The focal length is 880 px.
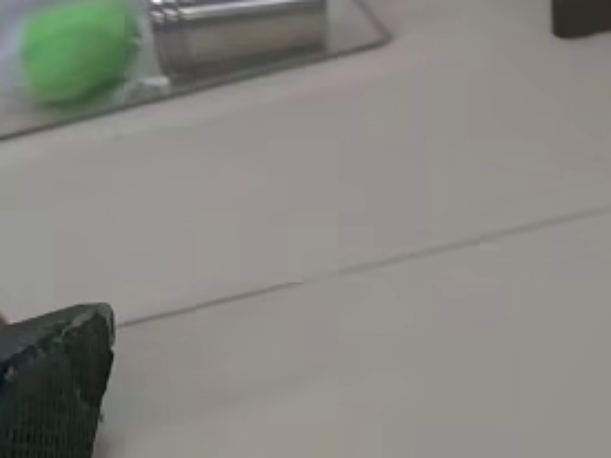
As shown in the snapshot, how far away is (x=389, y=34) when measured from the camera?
47.0cm

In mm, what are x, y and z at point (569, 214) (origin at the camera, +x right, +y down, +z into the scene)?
(90, -5, 295)

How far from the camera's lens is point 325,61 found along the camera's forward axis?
46.8 centimetres

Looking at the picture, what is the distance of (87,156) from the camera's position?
0.423 m

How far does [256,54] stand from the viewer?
46.2 cm

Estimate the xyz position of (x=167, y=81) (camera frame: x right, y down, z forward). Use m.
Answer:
(-0.071, -0.076, 0.460)

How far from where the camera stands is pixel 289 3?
455 mm

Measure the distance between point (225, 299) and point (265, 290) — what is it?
0.014m

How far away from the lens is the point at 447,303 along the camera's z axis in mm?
268

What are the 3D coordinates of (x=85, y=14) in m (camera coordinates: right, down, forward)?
(-0.108, -0.106, 0.441)

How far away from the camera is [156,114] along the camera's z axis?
0.450 meters

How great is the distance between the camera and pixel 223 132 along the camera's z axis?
0.415m

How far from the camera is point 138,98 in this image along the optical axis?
459 millimetres
